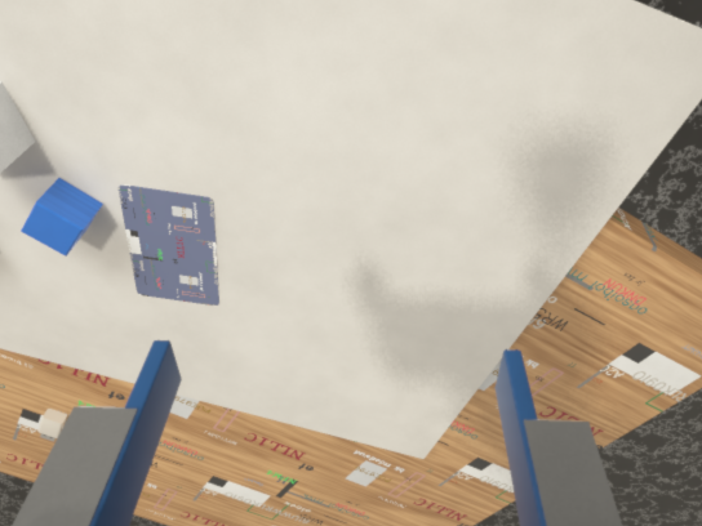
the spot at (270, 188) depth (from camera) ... 315 mm.
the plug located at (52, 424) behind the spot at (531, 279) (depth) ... 140 mm.
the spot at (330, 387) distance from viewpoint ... 423 mm.
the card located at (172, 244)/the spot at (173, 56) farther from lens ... The card located at (172, 244).
